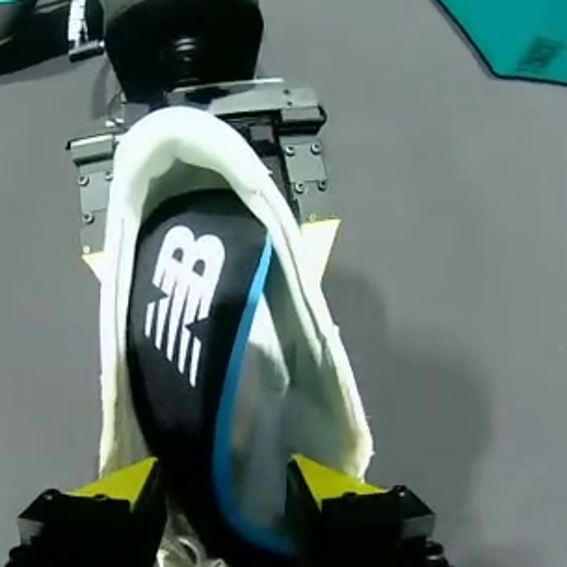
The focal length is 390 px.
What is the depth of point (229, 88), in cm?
17.2
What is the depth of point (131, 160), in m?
0.12
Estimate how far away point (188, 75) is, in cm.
15.9
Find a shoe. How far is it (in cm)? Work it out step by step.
Position in the image: (227, 378)
Opposite edges: (101, 349), (343, 346)
Size in the image = √((343 − 101)² + (349 − 346)²) = 242 px
Physical size ≈ 8.2 cm
Depth = focal length × physical size ÷ size in the image = 390 × 8.2 ÷ 242 = 13.2 cm
